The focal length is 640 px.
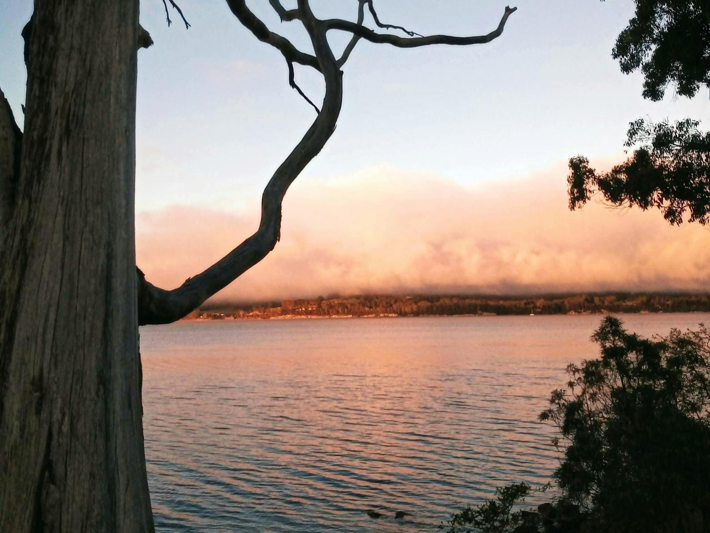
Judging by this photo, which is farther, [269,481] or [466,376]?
[466,376]

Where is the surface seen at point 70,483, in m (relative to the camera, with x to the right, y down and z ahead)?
(-1.04, 0.79, 2.33)

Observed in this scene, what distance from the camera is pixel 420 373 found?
187 feet

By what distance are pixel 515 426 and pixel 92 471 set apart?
1049 inches

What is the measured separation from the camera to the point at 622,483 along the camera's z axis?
7.94 metres

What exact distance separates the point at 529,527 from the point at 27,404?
10574 mm

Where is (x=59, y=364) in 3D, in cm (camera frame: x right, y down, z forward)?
(-109, 36, 237)

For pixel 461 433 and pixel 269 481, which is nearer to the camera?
pixel 269 481

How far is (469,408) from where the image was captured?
33.6 m

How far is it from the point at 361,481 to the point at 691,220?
1306 centimetres

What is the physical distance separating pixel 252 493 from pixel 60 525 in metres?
16.6

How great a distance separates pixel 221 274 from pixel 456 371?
55.3 m

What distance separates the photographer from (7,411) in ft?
7.71

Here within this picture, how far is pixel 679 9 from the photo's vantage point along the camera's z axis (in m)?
8.55

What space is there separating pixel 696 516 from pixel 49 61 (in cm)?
788

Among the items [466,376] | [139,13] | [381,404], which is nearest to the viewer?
[139,13]

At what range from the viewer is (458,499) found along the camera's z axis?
16.5 m

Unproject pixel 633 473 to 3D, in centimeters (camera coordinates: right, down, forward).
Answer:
(348, 259, 800)

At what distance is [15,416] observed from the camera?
2.34 meters

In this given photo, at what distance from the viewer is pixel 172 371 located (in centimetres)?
6359

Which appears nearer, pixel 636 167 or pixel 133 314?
pixel 133 314

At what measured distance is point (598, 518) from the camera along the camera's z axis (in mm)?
8734

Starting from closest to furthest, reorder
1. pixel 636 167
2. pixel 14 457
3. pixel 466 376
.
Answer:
pixel 14 457
pixel 636 167
pixel 466 376
